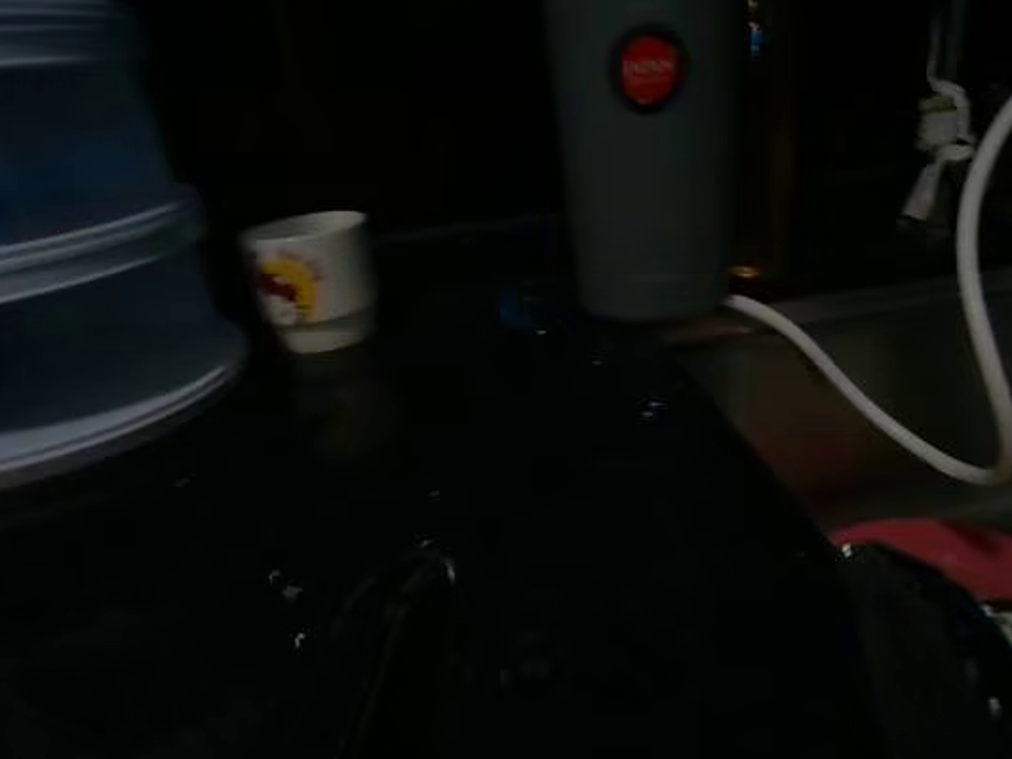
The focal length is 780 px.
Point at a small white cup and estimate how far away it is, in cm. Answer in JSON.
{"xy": [311, 259], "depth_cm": 50.2}
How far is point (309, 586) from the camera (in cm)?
29.7
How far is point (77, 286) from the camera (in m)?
0.464
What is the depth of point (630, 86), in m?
0.452
